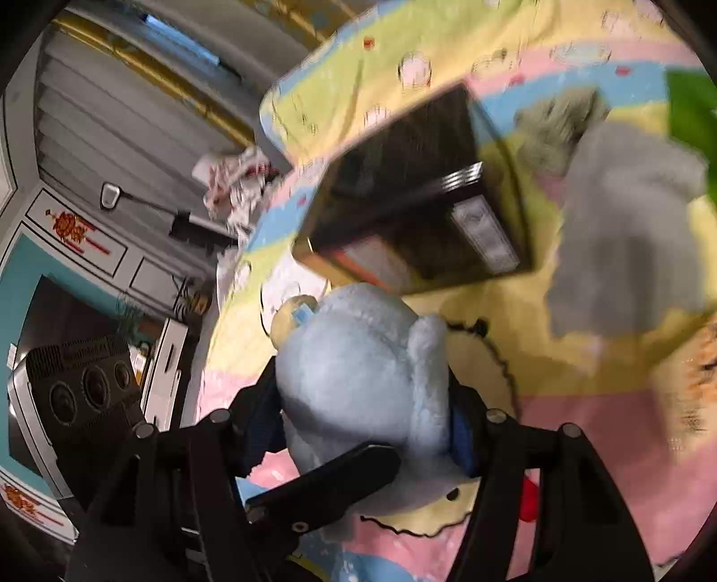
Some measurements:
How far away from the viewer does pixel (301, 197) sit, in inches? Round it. about 20 inches
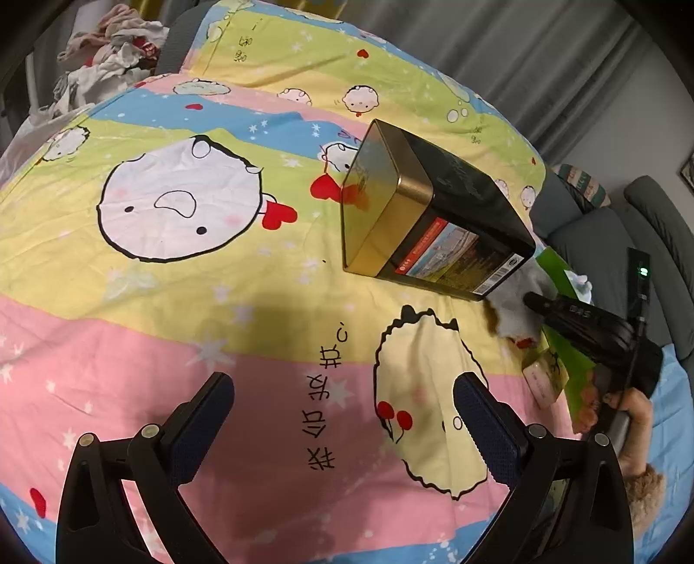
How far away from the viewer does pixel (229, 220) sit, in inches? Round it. about 8 inches
